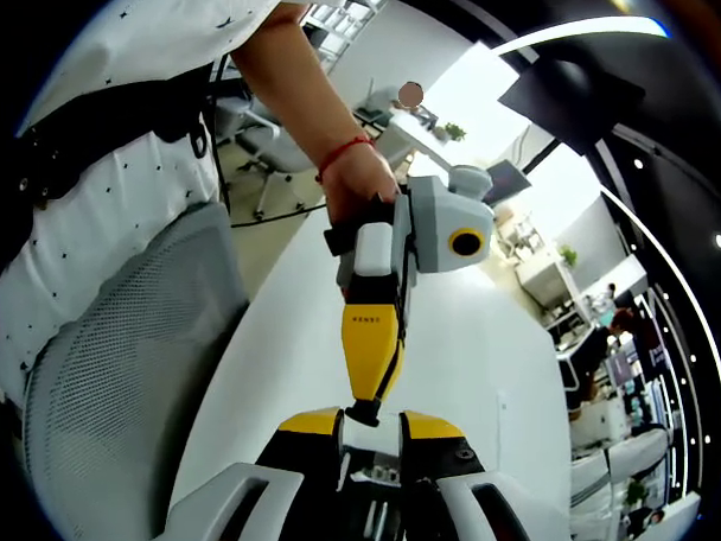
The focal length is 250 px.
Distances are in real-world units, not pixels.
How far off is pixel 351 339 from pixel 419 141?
2.07 metres

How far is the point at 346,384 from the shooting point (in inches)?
13.22

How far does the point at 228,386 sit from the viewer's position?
251 millimetres

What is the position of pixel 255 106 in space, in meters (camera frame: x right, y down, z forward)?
(-0.592, -0.943, 1.118)

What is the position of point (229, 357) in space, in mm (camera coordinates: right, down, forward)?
(-166, 106, 272)

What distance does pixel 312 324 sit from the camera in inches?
14.49

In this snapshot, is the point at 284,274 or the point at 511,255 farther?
the point at 511,255

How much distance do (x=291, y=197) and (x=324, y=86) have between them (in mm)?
1585

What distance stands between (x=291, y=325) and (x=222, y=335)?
0.333 ft

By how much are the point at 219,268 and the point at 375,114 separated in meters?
3.23

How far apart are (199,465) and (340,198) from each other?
32.7 cm

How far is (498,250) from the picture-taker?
12.363 ft

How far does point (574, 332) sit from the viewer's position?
10.457 feet

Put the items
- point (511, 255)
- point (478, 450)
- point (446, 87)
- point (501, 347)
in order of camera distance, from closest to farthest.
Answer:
point (478, 450) → point (501, 347) → point (446, 87) → point (511, 255)

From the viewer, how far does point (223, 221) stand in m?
0.24

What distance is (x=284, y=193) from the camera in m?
1.68

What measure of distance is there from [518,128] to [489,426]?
14.638ft

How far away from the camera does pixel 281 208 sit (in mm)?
1588

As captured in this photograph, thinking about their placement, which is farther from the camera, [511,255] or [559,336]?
[511,255]

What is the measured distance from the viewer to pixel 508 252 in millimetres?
4030

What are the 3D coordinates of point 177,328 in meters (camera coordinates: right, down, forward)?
(-0.200, 0.057, 0.216)

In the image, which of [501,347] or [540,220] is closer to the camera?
[501,347]

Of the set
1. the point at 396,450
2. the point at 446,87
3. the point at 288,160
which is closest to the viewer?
the point at 396,450
